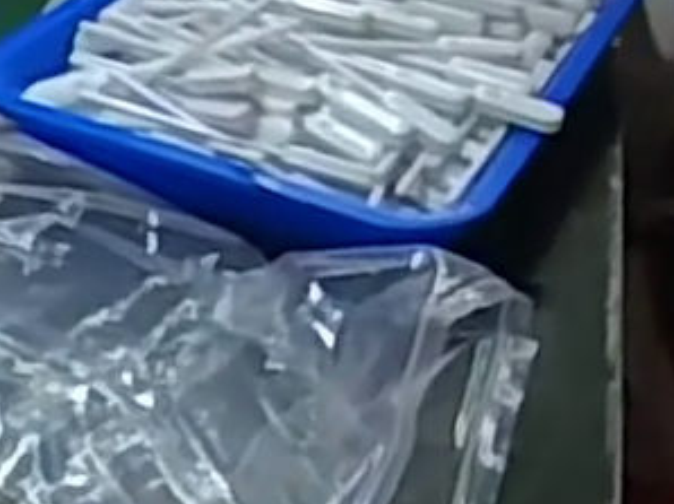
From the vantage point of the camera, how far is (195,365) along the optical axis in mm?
642

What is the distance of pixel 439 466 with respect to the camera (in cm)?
60.8

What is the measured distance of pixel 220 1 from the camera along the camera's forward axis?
778 millimetres

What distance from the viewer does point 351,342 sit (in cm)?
61.5

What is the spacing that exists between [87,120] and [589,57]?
0.271m

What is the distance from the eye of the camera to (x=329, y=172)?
0.702 meters

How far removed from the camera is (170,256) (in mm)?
675

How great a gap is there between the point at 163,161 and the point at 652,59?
0.538 m

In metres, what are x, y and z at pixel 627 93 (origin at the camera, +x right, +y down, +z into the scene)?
(0.212, -0.116, 1.133)

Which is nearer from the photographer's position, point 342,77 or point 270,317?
point 270,317

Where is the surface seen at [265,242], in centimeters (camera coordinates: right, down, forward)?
(-3.2, -0.4, 70.0)

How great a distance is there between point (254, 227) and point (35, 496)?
198 millimetres

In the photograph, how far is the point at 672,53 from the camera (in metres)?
1.130

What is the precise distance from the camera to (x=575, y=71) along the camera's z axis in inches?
30.86

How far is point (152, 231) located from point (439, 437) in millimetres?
157

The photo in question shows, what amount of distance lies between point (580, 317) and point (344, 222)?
0.114 m

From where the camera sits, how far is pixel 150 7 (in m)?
0.791

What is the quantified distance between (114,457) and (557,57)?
1.125 ft

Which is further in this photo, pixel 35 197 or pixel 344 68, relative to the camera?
pixel 344 68

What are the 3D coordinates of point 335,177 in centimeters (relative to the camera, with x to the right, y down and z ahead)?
(-0.1, -3.4, 70.0)
